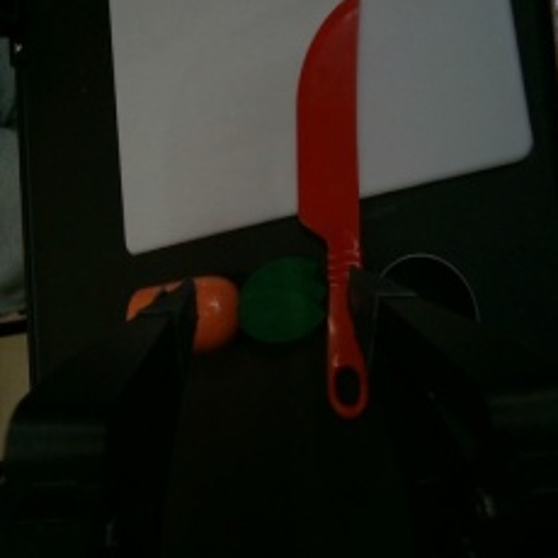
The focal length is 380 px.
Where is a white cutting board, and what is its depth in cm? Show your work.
Position in the image: (209, 44)
Edges: (118, 95), (518, 68)
Apparent span = sqrt((518 - 118)^2 + (95 - 68)^2) = 401 px
Actual span ≈ 26.8 cm
Depth = focal length * actual span / apparent span = 380 * 26.8 / 401 = 25.4 cm
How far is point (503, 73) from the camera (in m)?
0.212
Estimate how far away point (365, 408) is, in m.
0.228
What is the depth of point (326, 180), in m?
0.238
